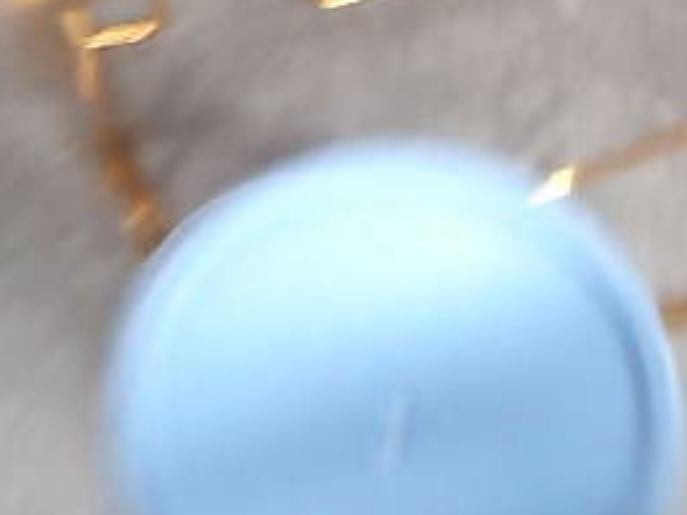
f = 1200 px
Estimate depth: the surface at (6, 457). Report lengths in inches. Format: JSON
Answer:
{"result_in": 10.3}
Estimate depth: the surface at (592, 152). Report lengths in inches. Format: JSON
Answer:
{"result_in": 10.9}
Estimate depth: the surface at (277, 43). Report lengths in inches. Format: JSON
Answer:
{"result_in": 10.7}
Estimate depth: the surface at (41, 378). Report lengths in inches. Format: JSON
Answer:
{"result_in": 10.3}
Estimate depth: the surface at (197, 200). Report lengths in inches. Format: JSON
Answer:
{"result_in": 10.5}
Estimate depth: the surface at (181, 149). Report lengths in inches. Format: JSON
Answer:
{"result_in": 10.5}
